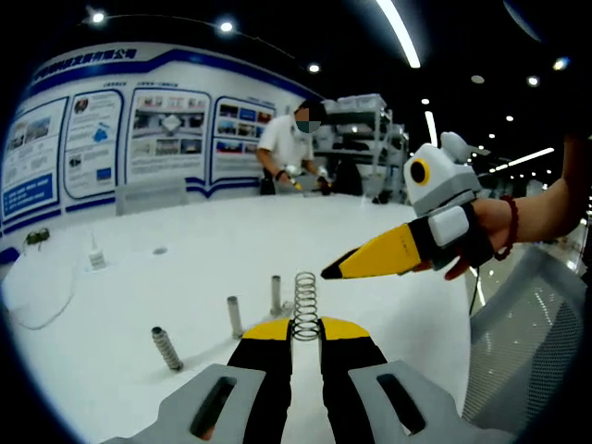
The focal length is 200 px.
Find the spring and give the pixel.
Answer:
[305, 301]

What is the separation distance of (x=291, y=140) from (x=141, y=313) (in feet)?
4.784

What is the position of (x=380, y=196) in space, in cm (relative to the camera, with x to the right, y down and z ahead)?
(60.1, -22.4, 136.4)

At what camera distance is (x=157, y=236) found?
0.475 m

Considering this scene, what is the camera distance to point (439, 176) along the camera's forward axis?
14.4cm

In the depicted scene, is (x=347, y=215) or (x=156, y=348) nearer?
(x=156, y=348)

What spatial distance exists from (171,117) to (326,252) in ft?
7.061

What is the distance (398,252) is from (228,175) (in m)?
2.472

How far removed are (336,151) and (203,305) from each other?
2413 millimetres

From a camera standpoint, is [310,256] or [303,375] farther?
[310,256]

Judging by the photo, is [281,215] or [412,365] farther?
[281,215]

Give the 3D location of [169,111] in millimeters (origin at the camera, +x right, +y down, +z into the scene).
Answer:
(-1377, -1219, 1469)

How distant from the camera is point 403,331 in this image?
0.692ft

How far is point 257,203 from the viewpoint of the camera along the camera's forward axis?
1067 millimetres

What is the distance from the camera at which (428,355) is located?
0.530 ft

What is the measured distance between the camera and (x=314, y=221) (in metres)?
0.757

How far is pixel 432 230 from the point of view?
10.6 centimetres

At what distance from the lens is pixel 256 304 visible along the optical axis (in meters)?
0.266
